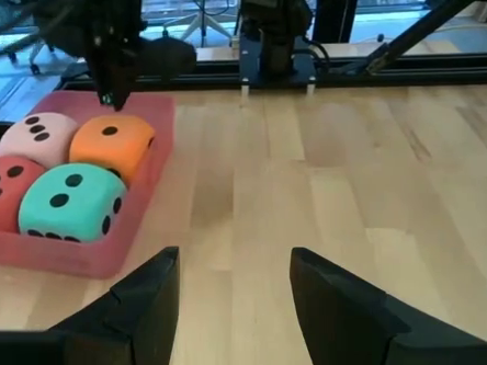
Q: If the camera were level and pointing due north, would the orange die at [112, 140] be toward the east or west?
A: west
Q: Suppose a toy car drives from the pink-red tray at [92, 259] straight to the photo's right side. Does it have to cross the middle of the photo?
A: yes
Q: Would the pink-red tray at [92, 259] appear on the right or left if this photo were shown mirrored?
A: right
